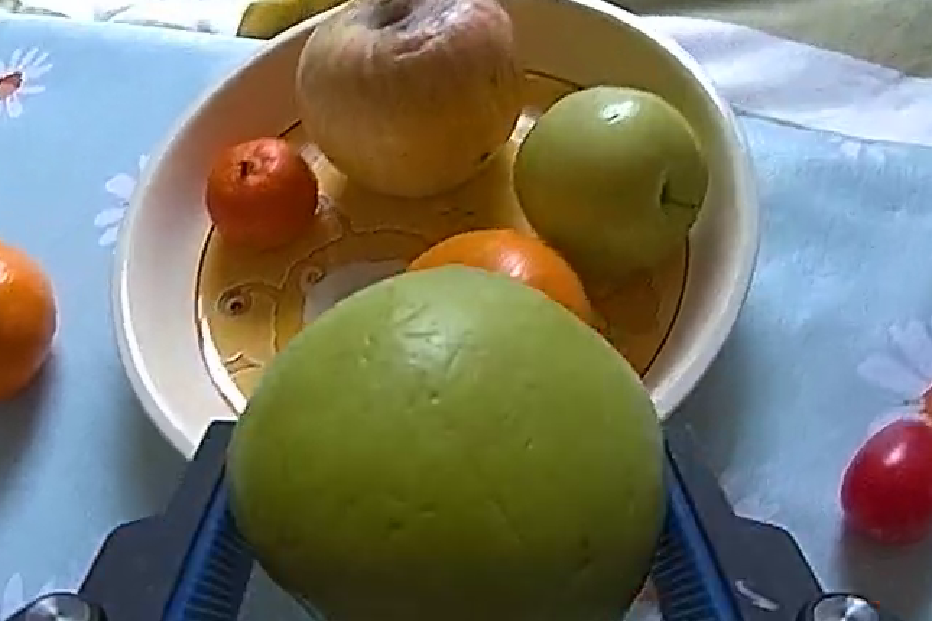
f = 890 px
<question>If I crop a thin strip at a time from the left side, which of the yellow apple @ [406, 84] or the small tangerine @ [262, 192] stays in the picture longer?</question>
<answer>the yellow apple</answer>
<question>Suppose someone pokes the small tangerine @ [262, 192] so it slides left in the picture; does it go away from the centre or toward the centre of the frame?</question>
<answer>away from the centre</answer>
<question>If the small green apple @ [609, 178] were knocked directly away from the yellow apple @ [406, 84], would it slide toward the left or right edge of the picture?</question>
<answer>right</answer>
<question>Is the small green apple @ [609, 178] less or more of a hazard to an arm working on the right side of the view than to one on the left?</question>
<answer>more</answer>
